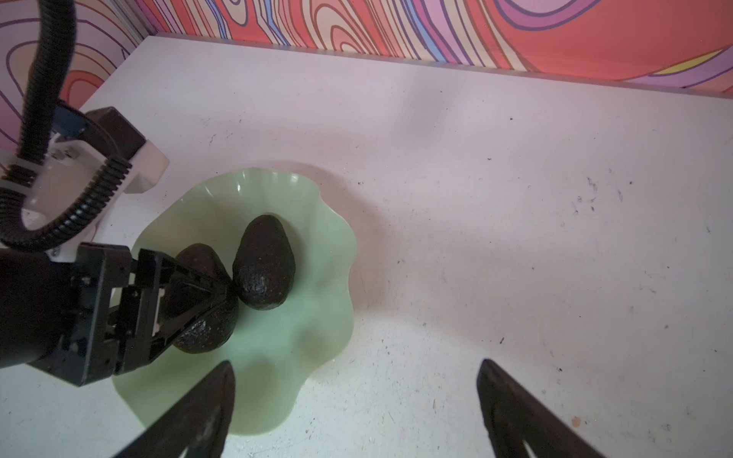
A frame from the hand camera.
Taking 20 inches as the threshold, is the spot at (229, 271) beyond it from the camera? Reply YES or NO. Answer: NO.
hey which is further back, the spot at (515, 339) or the spot at (143, 309) Answer: spot at (515, 339)
what's the gap in depth from the spot at (655, 194) to the spot at (181, 31)
I need it in inches. Answer: 11.2
